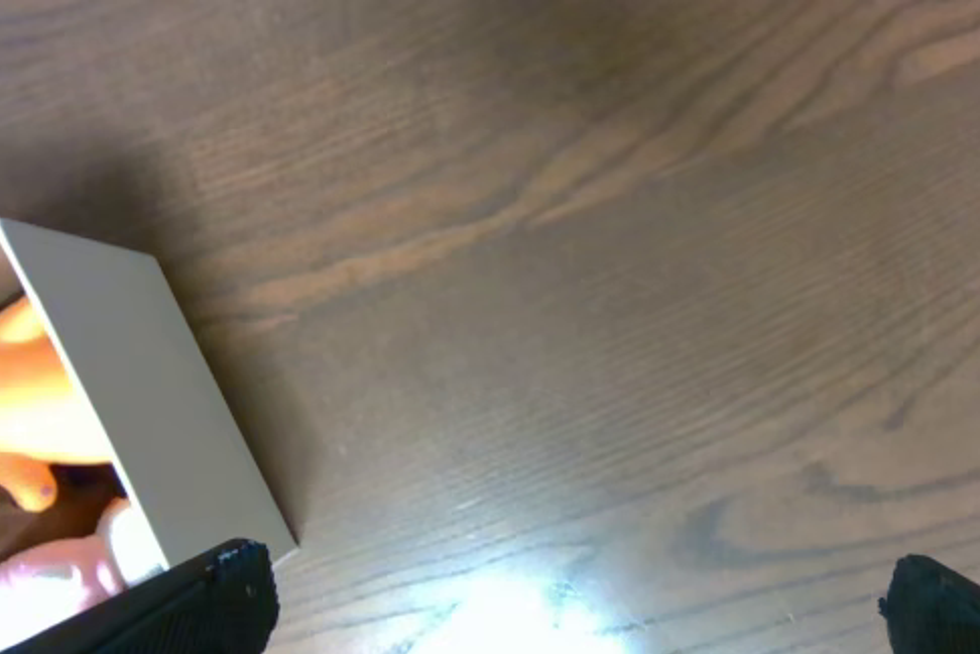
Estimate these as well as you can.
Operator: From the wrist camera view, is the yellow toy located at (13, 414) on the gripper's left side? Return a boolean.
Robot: True
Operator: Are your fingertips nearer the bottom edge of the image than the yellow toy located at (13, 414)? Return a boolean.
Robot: True.
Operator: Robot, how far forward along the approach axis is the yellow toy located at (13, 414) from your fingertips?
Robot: ~18.9 cm.
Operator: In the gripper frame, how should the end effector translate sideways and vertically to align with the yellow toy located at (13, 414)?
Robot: Left by 26.1 cm / down by 7.6 cm.
